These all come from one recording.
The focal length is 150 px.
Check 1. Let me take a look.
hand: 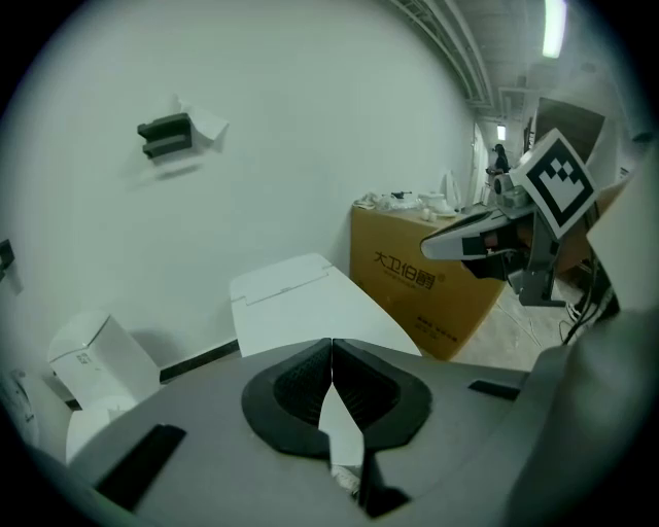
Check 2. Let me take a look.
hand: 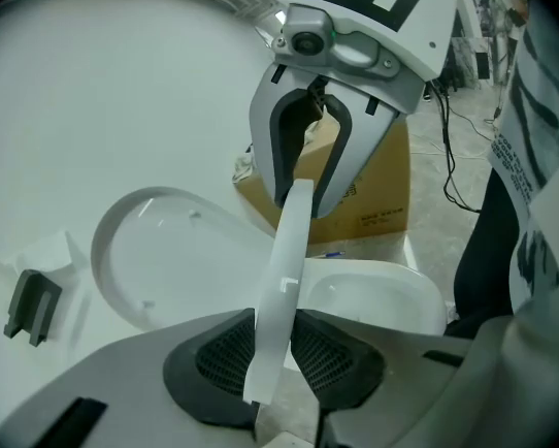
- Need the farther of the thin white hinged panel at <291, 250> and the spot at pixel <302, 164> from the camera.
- The spot at pixel <302, 164>
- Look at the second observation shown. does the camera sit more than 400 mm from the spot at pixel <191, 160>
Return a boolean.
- True
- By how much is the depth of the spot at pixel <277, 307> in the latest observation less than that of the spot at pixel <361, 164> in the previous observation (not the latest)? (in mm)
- 718 mm
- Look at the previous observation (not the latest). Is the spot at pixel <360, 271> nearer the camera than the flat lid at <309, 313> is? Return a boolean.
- False
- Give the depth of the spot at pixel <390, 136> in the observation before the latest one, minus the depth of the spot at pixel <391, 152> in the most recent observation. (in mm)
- 344 mm
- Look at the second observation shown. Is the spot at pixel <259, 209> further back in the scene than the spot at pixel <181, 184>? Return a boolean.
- True
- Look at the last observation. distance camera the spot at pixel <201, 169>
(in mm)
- 657 mm
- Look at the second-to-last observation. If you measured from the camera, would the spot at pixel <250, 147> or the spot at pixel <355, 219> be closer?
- The spot at pixel <250, 147>
